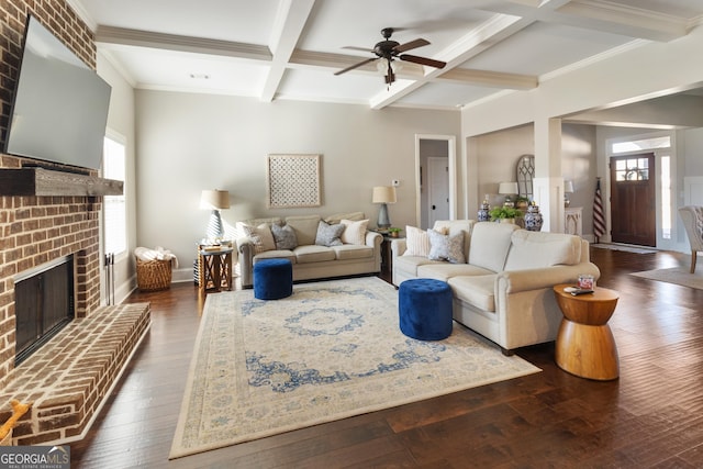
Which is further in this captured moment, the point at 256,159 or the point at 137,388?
the point at 256,159

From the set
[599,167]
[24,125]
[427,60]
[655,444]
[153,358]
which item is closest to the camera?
[655,444]

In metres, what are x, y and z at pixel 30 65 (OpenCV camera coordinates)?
(-1.85, -0.98, 2.08)

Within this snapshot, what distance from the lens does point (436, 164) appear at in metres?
8.61

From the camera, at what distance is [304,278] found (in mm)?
5215

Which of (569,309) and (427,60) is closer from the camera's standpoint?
(569,309)

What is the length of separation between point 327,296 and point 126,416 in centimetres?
263

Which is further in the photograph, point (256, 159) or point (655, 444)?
point (256, 159)

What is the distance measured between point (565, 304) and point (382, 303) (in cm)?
198

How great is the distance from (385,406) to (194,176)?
4719 millimetres

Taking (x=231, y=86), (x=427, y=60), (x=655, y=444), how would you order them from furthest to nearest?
(x=231, y=86), (x=427, y=60), (x=655, y=444)

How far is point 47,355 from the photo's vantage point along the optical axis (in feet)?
7.55

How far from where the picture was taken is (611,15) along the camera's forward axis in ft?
10.8

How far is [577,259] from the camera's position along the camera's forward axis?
9.49 ft

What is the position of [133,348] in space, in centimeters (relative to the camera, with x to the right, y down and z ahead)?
(-175, 92, 290)

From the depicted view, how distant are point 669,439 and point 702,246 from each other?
485 cm

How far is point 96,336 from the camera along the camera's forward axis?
104 inches

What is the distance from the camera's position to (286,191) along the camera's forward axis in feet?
19.7

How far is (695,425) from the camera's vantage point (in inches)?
73.9

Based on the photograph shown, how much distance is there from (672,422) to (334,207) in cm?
505

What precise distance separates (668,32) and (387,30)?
2.79 meters

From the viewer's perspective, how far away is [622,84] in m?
4.30

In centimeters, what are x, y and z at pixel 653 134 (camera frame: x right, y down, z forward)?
(630, -209, 755)
